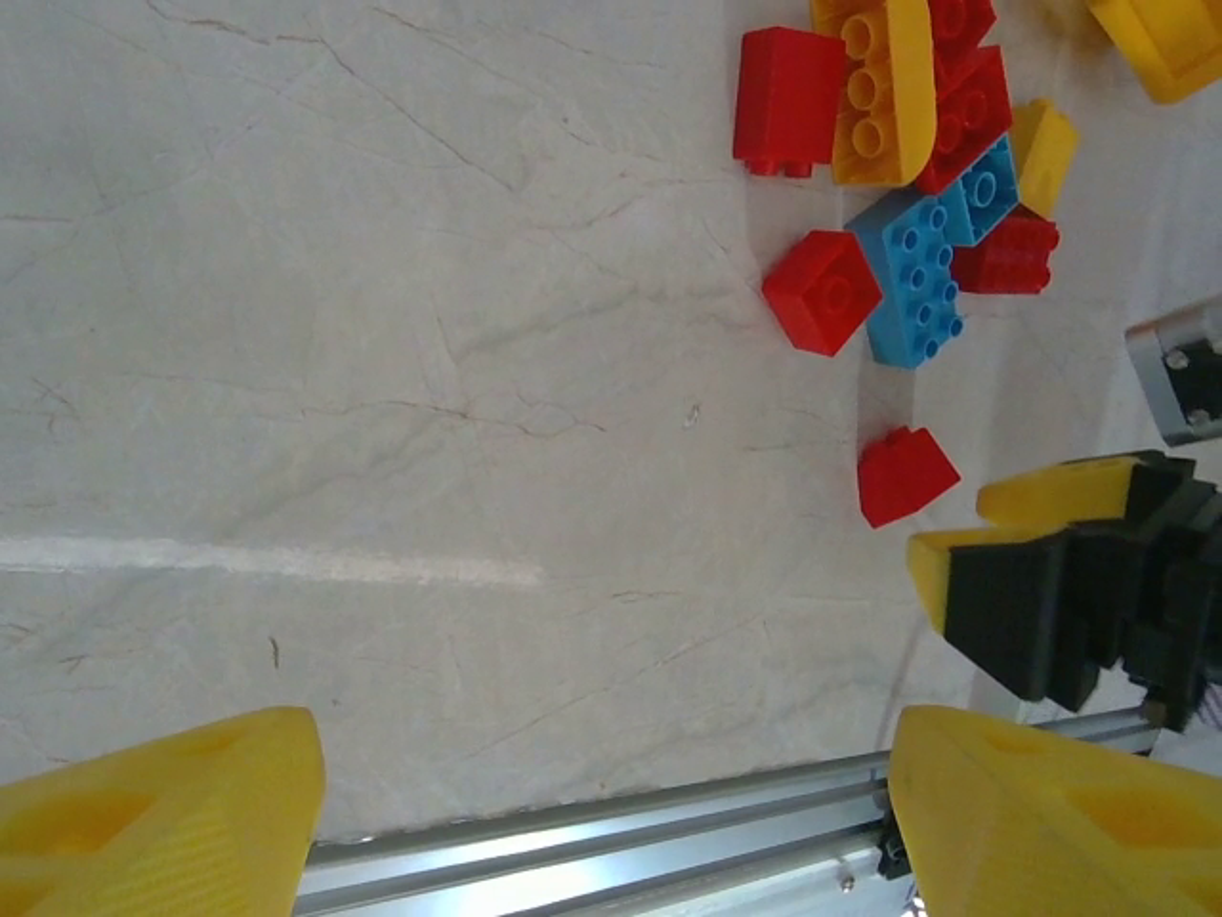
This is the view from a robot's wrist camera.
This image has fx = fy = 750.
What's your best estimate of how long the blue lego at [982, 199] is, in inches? 1.5 in
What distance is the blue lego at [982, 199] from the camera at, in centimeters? 29.7 cm
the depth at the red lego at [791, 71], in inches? 9.3 in
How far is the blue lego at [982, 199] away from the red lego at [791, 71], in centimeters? 11.3 cm
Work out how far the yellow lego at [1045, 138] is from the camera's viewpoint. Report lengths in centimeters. 31.3 cm
